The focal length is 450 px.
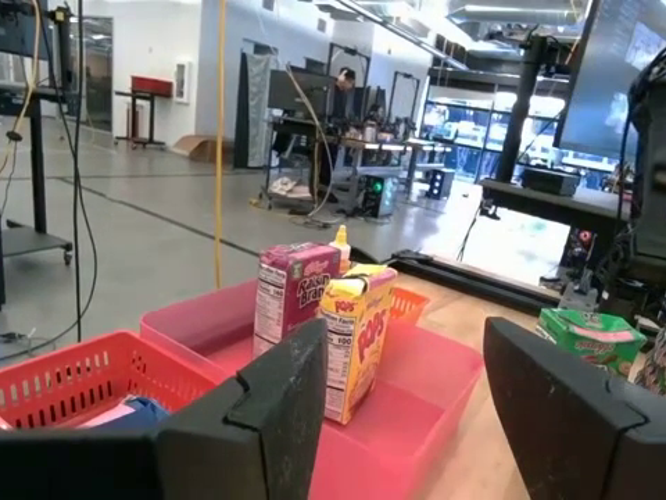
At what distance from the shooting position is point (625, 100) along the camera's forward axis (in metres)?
1.032

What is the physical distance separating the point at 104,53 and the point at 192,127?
1.567 metres

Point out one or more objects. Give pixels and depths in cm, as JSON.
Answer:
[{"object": "pink tray", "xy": [447, 382], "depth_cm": 41.9}]

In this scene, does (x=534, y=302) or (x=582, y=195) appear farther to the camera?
(x=582, y=195)

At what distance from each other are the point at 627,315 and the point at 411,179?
4.875 meters

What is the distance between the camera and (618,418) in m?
0.058

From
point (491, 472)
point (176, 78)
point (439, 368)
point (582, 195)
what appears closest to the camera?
point (491, 472)

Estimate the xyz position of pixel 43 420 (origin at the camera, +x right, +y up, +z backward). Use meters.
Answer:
(-0.204, -0.120, -0.326)

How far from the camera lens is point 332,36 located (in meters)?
5.516

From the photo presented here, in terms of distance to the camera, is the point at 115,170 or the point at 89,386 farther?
the point at 115,170

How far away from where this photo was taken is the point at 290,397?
7.1cm

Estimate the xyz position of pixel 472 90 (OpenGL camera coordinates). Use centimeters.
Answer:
(162.5, 184.7, -513.6)

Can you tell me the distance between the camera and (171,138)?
6047 mm

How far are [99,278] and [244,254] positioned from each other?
0.959 metres

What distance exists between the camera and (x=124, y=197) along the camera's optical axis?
4.114 meters

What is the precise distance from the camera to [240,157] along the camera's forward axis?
5825mm

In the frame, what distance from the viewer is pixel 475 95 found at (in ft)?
16.830

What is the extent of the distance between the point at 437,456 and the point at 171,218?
3653mm
